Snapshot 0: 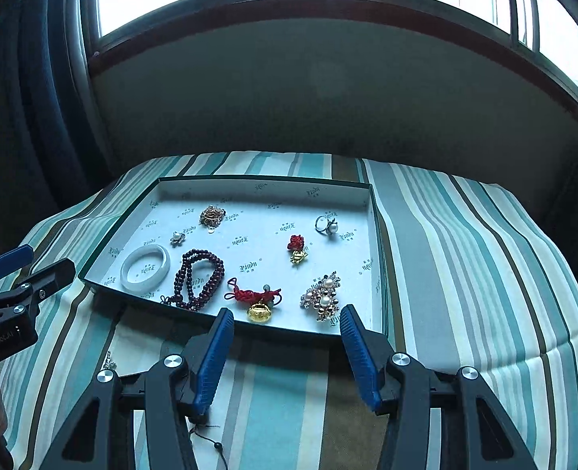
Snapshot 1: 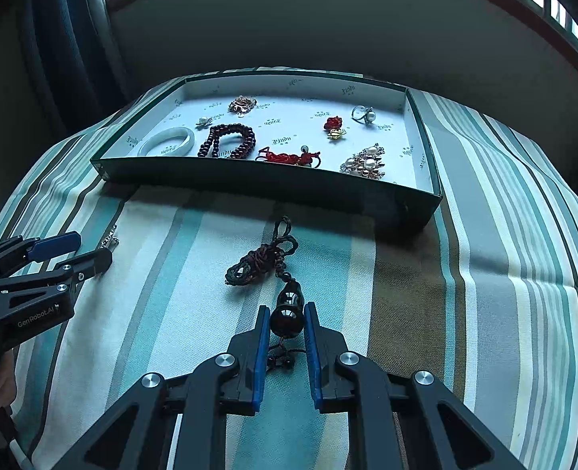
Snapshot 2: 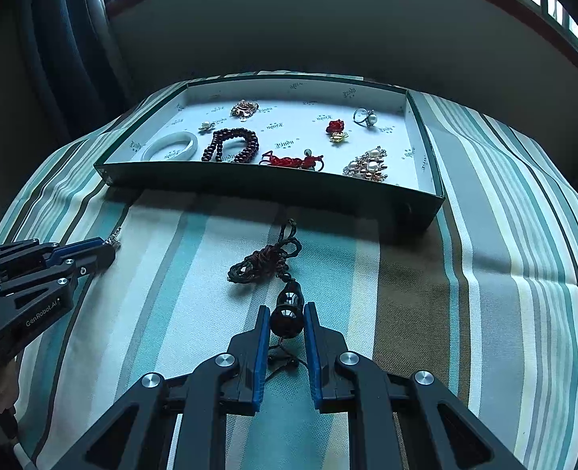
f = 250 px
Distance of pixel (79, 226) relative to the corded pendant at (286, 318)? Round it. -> 25 centimetres
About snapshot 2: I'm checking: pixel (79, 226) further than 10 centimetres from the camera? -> Yes
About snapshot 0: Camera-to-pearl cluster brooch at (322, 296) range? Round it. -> 21 centimetres
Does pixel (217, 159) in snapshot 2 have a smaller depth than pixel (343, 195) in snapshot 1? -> No
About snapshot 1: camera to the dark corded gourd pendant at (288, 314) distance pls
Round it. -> 11 centimetres
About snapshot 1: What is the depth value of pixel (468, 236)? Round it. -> 16 centimetres
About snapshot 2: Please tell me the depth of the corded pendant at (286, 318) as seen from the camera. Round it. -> 11 centimetres
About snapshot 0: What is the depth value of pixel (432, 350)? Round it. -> 17 centimetres
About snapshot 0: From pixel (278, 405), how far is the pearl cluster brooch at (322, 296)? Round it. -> 10 centimetres
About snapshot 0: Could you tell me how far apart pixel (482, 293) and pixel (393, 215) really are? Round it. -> 17 centimetres
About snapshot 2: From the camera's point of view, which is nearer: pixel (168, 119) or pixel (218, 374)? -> Pixel (218, 374)
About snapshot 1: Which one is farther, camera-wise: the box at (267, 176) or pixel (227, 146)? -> Pixel (227, 146)
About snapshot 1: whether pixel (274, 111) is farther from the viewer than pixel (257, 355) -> Yes
